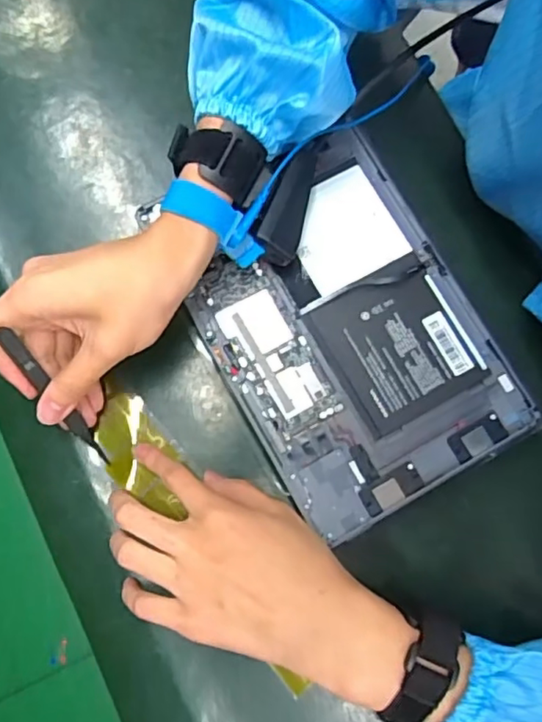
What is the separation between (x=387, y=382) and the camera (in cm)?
38.3

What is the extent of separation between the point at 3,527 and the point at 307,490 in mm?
205

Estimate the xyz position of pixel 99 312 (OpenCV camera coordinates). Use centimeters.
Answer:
(-9.4, -2.7, 31.9)

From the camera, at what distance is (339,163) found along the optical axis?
415 mm

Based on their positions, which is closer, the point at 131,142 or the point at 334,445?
the point at 334,445

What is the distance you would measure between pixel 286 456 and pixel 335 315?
0.099 meters

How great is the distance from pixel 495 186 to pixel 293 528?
25.5 centimetres

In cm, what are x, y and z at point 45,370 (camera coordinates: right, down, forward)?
(-13.3, 0.5, 34.3)

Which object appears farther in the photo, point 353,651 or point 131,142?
point 131,142

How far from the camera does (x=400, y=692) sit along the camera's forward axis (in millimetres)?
290

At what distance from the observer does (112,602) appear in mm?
374

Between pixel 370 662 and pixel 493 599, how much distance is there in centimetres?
12.2

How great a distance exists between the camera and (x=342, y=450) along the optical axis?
1.227 feet

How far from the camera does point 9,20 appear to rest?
1.472 feet

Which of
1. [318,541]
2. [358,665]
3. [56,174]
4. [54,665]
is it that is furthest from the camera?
[56,174]

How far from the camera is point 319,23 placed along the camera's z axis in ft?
1.044

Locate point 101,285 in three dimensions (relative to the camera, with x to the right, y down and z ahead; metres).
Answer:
(-0.092, -0.041, 0.316)

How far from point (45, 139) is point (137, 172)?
0.074m

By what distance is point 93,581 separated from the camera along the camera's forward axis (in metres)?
0.378

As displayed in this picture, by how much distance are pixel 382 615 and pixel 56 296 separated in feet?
0.782

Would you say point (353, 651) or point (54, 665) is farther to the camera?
point (54, 665)

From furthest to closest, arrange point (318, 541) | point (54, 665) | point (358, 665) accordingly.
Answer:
1. point (54, 665)
2. point (318, 541)
3. point (358, 665)

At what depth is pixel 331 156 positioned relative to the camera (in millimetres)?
415
